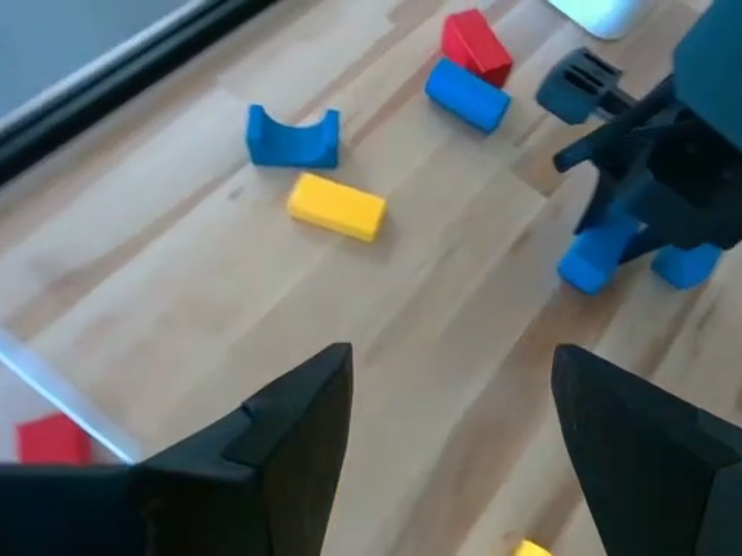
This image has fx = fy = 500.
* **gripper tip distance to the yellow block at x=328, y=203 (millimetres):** 249
